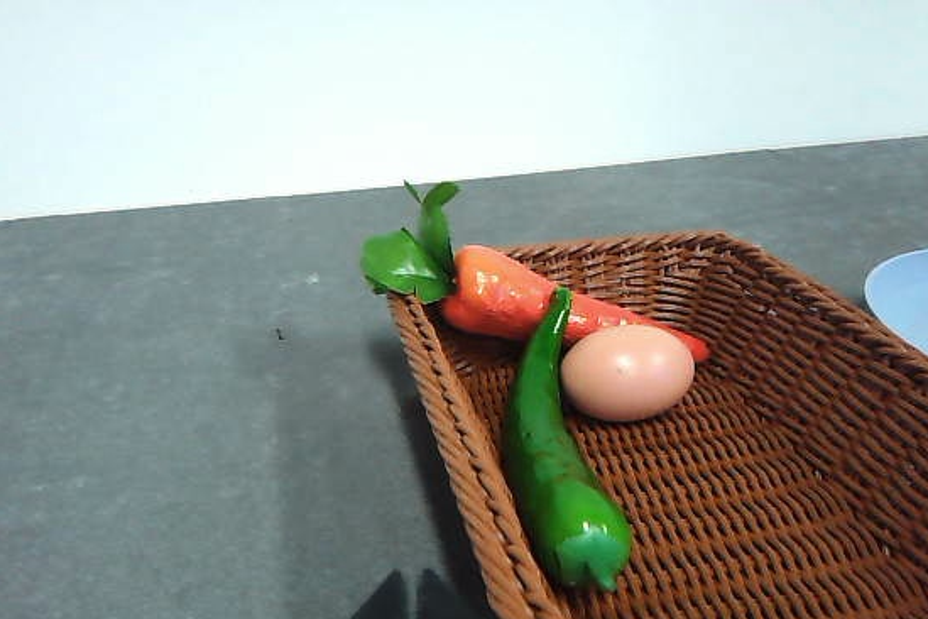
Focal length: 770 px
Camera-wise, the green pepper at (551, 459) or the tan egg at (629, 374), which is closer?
Going with the green pepper.
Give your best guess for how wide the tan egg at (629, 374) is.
I'd say 2.3 inches.
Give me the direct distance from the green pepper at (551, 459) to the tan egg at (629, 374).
My estimate is 2.9 inches.
